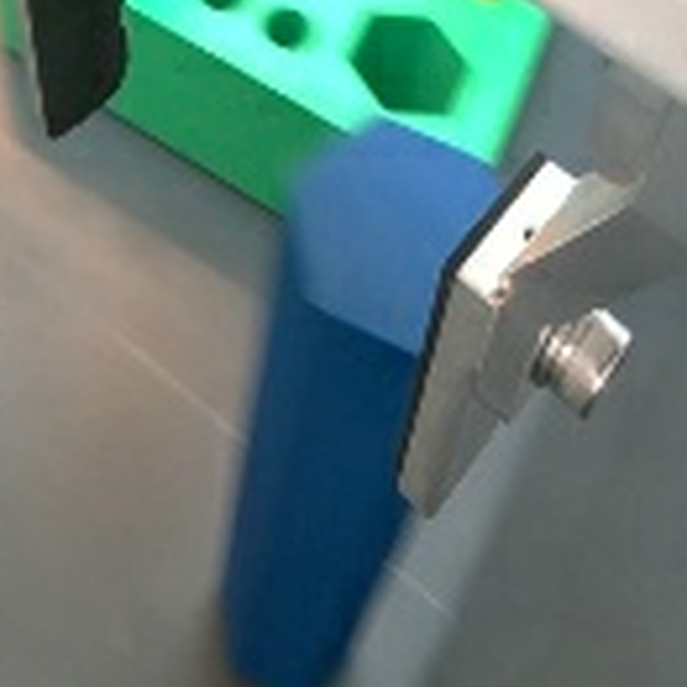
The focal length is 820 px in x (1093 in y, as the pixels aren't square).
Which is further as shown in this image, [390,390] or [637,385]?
[637,385]

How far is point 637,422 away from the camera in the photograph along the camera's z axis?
1.011 ft

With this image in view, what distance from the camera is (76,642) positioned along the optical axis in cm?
26.3

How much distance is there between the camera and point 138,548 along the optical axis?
0.284m

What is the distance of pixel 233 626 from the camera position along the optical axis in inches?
10.23

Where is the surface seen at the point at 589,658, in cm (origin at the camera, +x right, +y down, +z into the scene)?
(7.1, 6.9, 25.0)

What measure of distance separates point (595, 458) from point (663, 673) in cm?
8.0

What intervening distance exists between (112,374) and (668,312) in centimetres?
21.6

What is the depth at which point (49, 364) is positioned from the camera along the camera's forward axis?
0.310m

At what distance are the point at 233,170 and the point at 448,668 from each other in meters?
0.185

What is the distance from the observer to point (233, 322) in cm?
33.8

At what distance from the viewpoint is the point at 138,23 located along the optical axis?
341 mm

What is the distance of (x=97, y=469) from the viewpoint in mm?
294

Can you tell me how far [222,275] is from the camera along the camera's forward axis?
0.348m

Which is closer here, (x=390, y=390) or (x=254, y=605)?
(x=390, y=390)

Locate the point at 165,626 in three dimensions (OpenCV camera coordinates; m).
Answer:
(-0.061, 0.073, 0.273)

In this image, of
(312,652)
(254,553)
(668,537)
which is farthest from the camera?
(668,537)

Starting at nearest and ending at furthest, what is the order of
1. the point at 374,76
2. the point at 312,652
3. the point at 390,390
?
the point at 390,390 → the point at 312,652 → the point at 374,76

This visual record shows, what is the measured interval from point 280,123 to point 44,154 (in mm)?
110

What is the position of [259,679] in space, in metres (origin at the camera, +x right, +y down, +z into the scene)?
(-0.028, 0.084, 0.268)

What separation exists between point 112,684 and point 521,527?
0.149 m

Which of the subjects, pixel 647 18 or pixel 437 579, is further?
pixel 437 579

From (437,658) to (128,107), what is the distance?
226 mm
